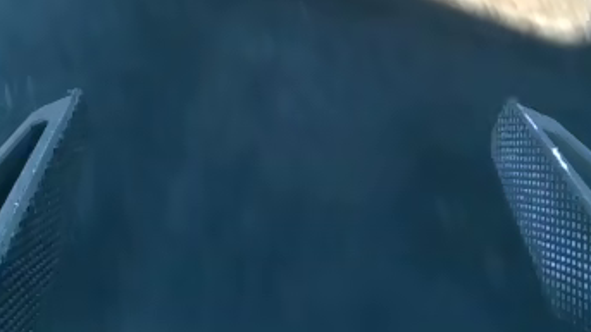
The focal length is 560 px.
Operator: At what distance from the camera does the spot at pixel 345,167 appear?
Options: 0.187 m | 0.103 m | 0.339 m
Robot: 0.339 m
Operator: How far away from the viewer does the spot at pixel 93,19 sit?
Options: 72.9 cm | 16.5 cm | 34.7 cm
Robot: 34.7 cm
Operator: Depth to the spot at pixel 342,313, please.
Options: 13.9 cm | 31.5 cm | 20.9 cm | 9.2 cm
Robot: 31.5 cm
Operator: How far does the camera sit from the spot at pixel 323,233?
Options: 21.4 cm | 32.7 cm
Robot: 32.7 cm
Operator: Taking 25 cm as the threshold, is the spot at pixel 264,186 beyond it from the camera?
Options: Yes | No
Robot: Yes
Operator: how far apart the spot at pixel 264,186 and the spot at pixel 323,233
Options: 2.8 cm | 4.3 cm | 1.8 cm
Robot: 4.3 cm
